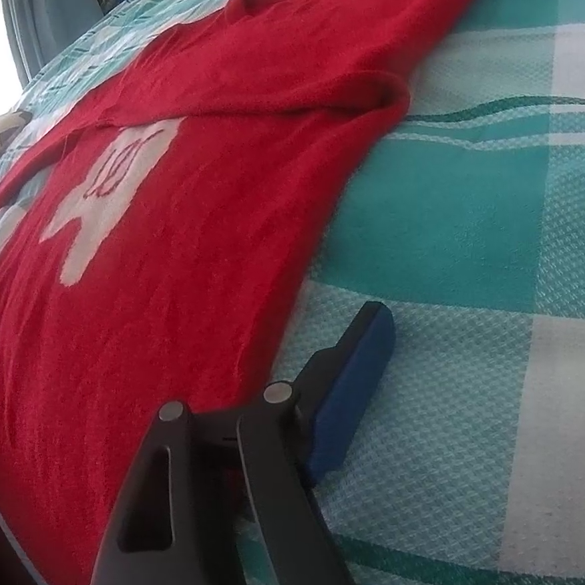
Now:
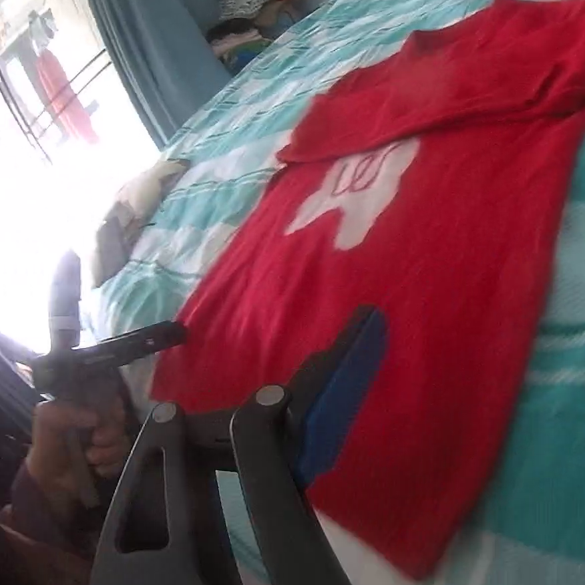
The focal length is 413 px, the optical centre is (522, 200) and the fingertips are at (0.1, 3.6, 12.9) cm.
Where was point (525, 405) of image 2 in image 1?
out of view
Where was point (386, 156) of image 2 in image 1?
[143, 145]
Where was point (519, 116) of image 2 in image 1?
[293, 108]
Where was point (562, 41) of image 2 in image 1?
[392, 7]
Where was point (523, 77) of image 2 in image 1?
[323, 50]
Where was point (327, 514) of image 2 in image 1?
out of view
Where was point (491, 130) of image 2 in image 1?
[257, 123]
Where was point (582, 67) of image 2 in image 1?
[400, 42]
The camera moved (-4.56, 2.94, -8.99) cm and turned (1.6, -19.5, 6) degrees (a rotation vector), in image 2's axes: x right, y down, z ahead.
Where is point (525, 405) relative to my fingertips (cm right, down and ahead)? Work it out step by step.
Same point in image 1: out of view, so can't triangulate
Estimated depth: about 14.8 cm
Right of the camera: about 0.1 cm
Down from the camera: about 8.0 cm
From the fingertips = (right, down, depth) - fingertips = (0.1, 8.0, 14.8) - (0.1, 3.6, 12.9) = (0.0, 4.4, 1.9) cm
Between the fingers? no
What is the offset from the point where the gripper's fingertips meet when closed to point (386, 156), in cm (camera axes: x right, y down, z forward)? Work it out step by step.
Same point in image 1: (143, 145)
Lens distortion: too large to triangulate
Estimated depth: about 31.5 cm
Right of the camera: about -10.8 cm
Down from the camera: about -3.5 cm
From the fingertips = (right, down, depth) - fingertips = (-10.8, -3.5, 31.5) - (0.1, 3.6, 12.9) = (-10.9, -7.1, 18.6) cm
Between the fingers? no
